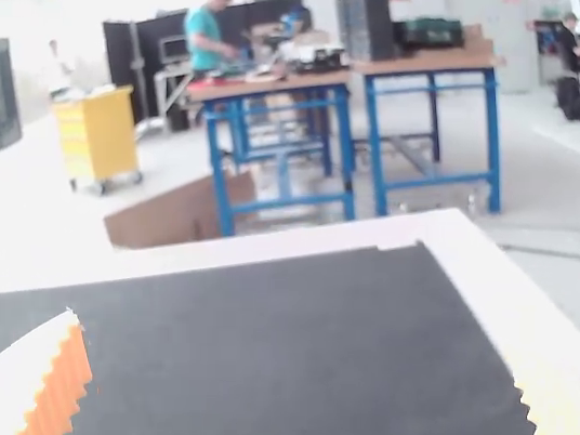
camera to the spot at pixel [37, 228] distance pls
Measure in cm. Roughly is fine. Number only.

455

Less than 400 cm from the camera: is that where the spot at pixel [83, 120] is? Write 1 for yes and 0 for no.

0

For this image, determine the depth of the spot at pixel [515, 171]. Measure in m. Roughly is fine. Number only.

4.72

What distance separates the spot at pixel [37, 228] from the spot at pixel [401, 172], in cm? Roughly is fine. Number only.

299

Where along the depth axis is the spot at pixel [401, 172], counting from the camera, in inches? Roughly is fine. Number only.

180

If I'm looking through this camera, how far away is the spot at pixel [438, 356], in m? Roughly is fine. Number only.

0.66

